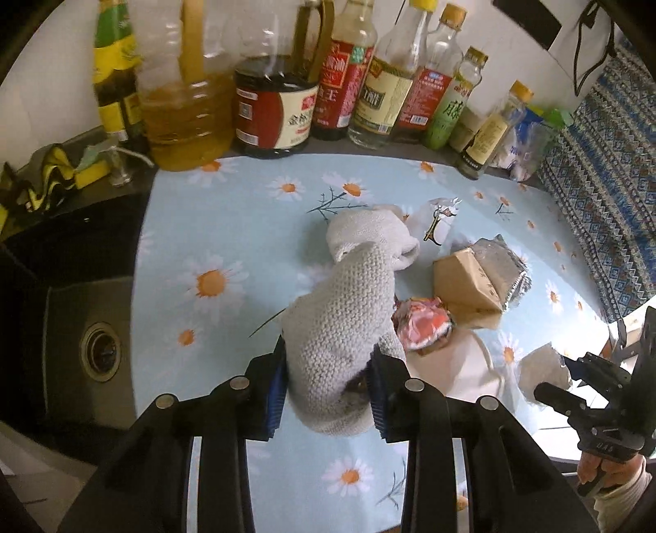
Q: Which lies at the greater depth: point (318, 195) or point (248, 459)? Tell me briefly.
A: It's point (318, 195).
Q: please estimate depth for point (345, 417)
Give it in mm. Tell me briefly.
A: Point (345, 417) sits about 88 mm away.
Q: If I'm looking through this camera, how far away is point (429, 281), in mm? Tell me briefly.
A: Close to 254 mm.
